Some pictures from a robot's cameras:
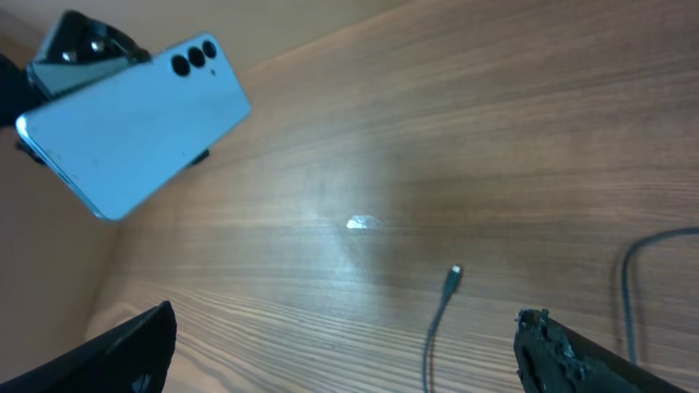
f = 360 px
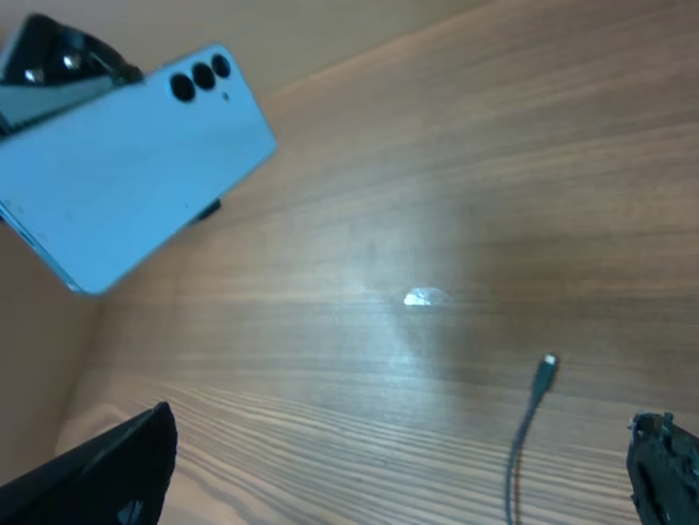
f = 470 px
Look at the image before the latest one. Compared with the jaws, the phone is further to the left in the image.
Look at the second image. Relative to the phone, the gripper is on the right.
